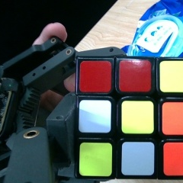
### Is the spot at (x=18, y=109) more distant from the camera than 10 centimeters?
yes

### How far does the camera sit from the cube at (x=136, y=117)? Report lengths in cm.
approximately 7.9 centimeters

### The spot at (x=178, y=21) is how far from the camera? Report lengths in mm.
approximately 231 millimeters

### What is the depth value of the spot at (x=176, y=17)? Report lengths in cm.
approximately 23.7 centimeters

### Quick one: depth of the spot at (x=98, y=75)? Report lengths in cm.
approximately 8.2 centimeters

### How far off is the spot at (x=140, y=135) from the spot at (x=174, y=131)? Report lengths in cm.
approximately 1.7 centimeters

